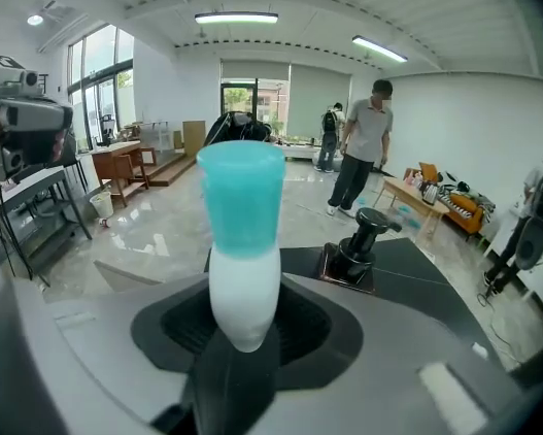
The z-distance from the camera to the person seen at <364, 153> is 1507mm.
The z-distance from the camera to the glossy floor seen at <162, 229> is 1342mm.
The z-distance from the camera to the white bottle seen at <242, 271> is 65mm.
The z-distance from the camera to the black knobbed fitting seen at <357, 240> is 172mm.
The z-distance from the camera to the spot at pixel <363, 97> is 3335mm.
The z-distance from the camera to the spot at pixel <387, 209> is 2166mm.
